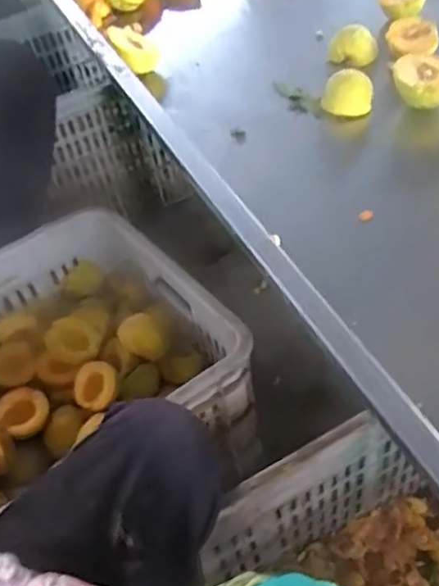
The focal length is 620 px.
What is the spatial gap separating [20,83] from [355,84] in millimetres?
517

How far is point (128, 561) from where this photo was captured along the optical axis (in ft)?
1.304

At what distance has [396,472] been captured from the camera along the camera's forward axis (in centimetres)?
70.4

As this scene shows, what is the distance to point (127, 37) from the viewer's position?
879 millimetres

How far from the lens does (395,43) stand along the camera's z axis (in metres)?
0.818

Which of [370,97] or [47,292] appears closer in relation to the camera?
[370,97]

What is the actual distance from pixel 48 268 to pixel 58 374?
178 millimetres

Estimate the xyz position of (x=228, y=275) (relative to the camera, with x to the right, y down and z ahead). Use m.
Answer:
(0.019, -0.028, 1.196)

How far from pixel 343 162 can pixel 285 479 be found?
353 millimetres

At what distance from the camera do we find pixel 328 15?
39.65 inches

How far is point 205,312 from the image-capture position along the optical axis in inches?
29.95

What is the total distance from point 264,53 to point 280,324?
42.6 cm

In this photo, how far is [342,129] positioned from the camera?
0.744 m

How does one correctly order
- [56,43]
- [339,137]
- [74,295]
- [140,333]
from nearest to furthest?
[339,137]
[140,333]
[74,295]
[56,43]

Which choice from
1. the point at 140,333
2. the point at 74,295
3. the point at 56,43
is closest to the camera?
the point at 140,333

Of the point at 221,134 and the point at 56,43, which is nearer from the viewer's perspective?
the point at 221,134

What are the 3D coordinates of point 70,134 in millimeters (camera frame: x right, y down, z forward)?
(-250, -264, 1189)

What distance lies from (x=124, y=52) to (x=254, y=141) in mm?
226

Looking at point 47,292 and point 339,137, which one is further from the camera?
point 47,292

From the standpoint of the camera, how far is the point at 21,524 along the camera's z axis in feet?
1.321

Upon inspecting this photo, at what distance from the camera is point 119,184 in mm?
1328

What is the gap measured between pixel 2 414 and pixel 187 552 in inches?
15.88

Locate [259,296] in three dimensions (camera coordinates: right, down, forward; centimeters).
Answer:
(7.6, 0.9, 117.1)
